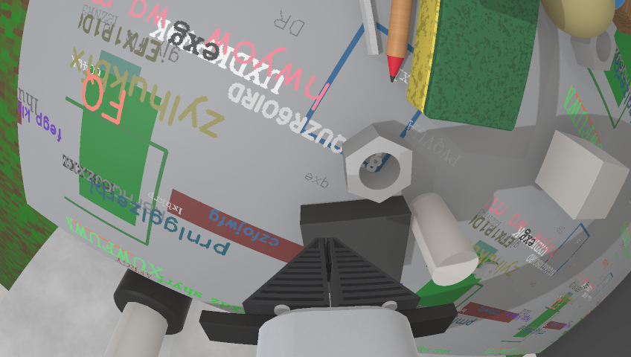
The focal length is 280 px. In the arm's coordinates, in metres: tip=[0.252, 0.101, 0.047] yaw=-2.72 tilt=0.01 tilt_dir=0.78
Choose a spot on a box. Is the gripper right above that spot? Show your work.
Box: pixel (363, 229)
Where the gripper would land: (321, 182)
Gap right in the picture ~ 0.027 m
Gap up in the picture ~ -0.022 m
Picture right, in the arm's axes = (cos(yaw), sin(yaw)) = (cos(-2.72), sin(-2.72)) = (-0.912, -0.409)
Picture up, in the arm's axes = (-sin(yaw), cos(yaw)) = (0.409, -0.912)
Move = gap right * picture right + gap up * picture up = 0.027 * (-0.912, -0.409) + (-0.022) * (0.409, -0.912) = (-0.034, 0.009) m
Goal = tip + move = (0.252, 0.101) + (-0.034, 0.009) = (0.218, 0.110) m
Length of the move = sqrt((-0.034)**2 + 0.009**2) = 0.035 m
Lined up (within 0.02 m)? 0.035 >= 0.02, so no
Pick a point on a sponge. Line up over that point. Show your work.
Sponge: pixel (472, 60)
Where the gripper would land: (321, 182)
Gap right in the picture ~ 0.069 m
Gap up in the picture ~ 0.090 m
Picture right, in the arm's axes = (cos(yaw), sin(yaw)) = (cos(-2.72), sin(-2.72)) = (-0.912, -0.409)
Picture up, in the arm's axes = (-sin(yaw), cos(yaw)) = (0.409, -0.912)
Move = gap right * picture right + gap up * picture up = 0.069 * (-0.912, -0.409) + 0.090 * (0.409, -0.912) = (-0.026, -0.110) m
Goal = tip + move = (0.252, 0.101) + (-0.026, -0.110) = (0.226, -0.009) m
Length of the move = sqrt((-0.026)**2 + (-0.110)**2) = 0.113 m
Already lined up (within 0.02 m)? 0.113 >= 0.02, so no
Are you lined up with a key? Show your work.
Key: pixel (484, 270)
Where the gripper would land: (321, 182)
Gap right in the picture ~ 0.173 m
Gap up in the picture ~ -0.102 m
Picture right, in the arm's axes = (cos(yaw), sin(yaw)) = (cos(-2.72), sin(-2.72)) = (-0.912, -0.409)
Picture up, in the arm's axes = (-sin(yaw), cos(yaw)) = (0.409, -0.912)
Move = gap right * picture right + gap up * picture up = 0.173 * (-0.912, -0.409) + (-0.102) * (0.409, -0.912) = (-0.199, 0.022) m
Goal = tip + move = (0.252, 0.101) + (-0.199, 0.022) = (0.053, 0.123) m
Length of the move = sqrt((-0.199)**2 + 0.022**2) = 0.200 m
Lined up (within 0.02 m)? 0.200 >= 0.02, so no
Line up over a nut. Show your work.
Nut: pixel (383, 178)
Where the gripper would land: (321, 182)
Gap right in the picture ~ 0.038 m
Gap up in the picture ~ 0.009 m
Picture right, in the arm's axes = (cos(yaw), sin(yaw)) = (cos(-2.72), sin(-2.72)) = (-0.912, -0.409)
Picture up, in the arm's axes = (-sin(yaw), cos(yaw)) = (0.409, -0.912)
Move = gap right * picture right + gap up * picture up = 0.038 * (-0.912, -0.409) + 0.009 * (0.409, -0.912) = (-0.031, -0.024) m
Goal = tip + move = (0.252, 0.101) + (-0.031, -0.024) = (0.221, 0.077) m
Length of the move = sqrt((-0.031)**2 + (-0.024)**2) = 0.039 m
Already lined up (within 0.02 m)? 0.039 >= 0.02, so no
